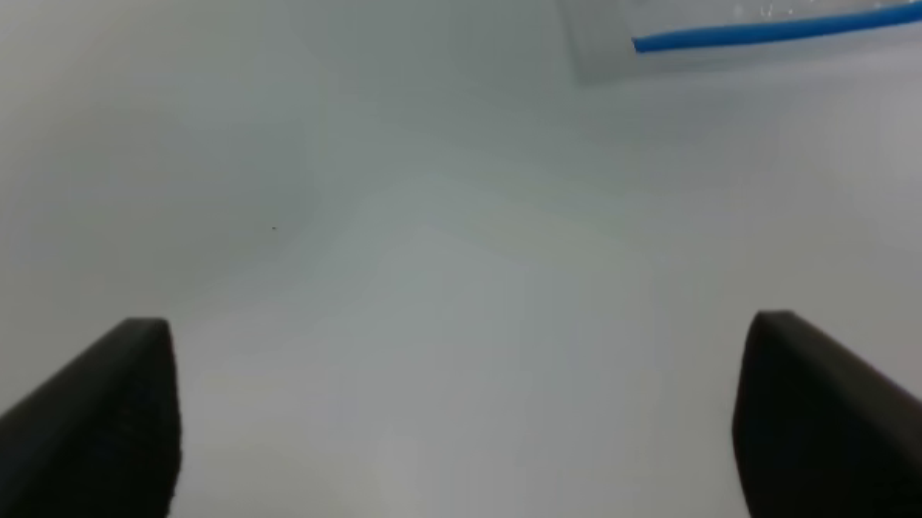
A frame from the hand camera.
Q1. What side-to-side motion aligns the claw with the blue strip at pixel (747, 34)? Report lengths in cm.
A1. Right 15.0 cm.

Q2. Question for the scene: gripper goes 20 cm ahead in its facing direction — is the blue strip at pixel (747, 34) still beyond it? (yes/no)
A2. Yes.

